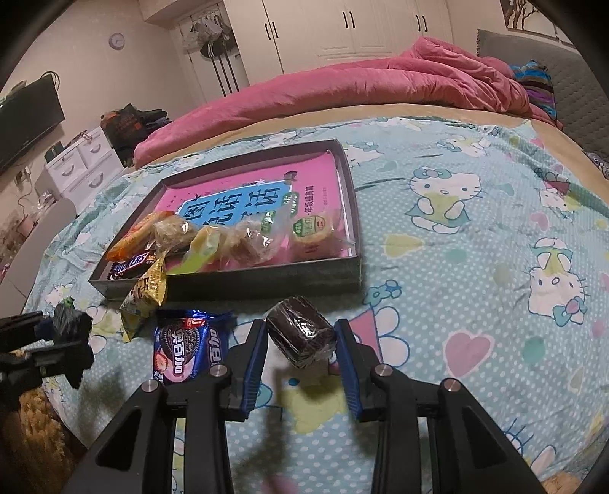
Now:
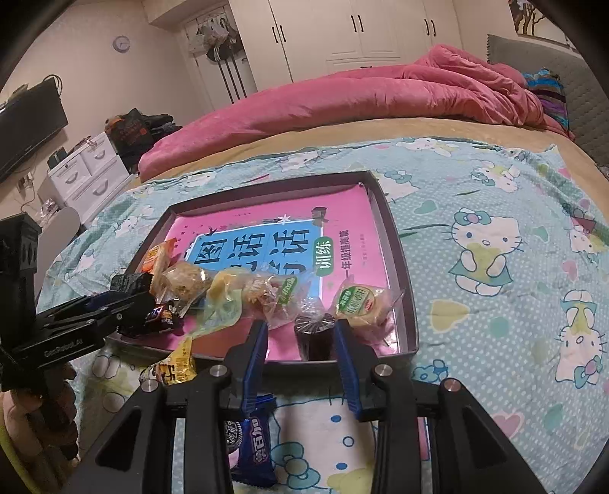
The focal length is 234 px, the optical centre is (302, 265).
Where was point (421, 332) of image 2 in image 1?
[374, 258]
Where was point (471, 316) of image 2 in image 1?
[426, 247]
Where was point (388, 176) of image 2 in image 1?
[356, 147]
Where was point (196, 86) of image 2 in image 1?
[190, 82]
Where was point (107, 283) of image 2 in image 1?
[102, 251]
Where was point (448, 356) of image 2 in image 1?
[401, 277]
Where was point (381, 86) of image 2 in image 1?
[362, 75]
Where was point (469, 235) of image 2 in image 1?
[427, 185]
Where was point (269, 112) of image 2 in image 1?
[256, 101]
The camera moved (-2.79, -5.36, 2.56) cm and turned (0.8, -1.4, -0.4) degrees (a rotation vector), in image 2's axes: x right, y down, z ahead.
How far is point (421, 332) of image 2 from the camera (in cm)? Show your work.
In image 1: (374, 258)
Lens distortion: too large to triangulate
Depth by eye ≈ 15.6 cm
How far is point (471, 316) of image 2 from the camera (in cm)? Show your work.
In image 1: (426, 247)
Lens distortion: too large to triangulate
Depth by eye ≈ 14.9 cm
